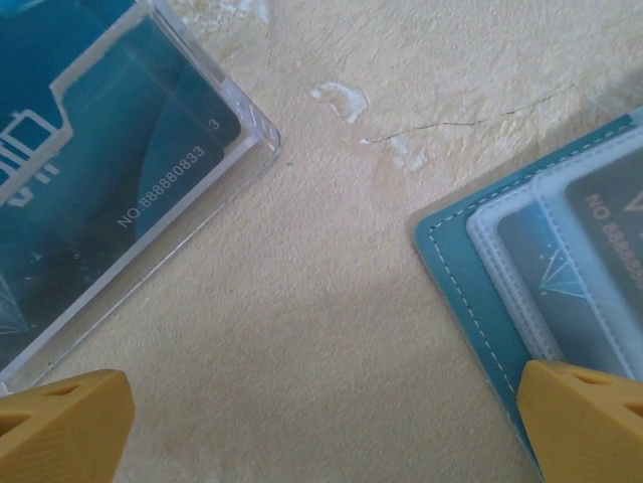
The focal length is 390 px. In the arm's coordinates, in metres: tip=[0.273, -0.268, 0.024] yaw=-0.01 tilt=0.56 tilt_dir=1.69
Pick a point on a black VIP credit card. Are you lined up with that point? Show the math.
Black VIP credit card: pixel (606, 198)
Spot straight below the gripper: (323, 373)
Offset right in the picture ~ 0.066 m
Offset up in the picture ~ 0.044 m
Picture right, in the arm's axes = (cos(yaw), sin(yaw)) = (cos(-0.01), sin(-0.01)) = (1.000, -0.010)
Picture up, in the arm's axes = (-sin(yaw), cos(yaw)) = (0.010, 1.000)
Move = offset right * picture right + offset up * picture up = 0.066 * (1.000, -0.010) + 0.044 * (0.010, 1.000) = (0.066, 0.043) m
New position = tip + move = (0.273, -0.268) + (0.066, 0.043) = (0.339, -0.225) m
Length of the move = sqrt(0.066**2 + 0.043**2) = 0.079 m
Lined up (within 0.02 m)? 0.079 >= 0.02, so no
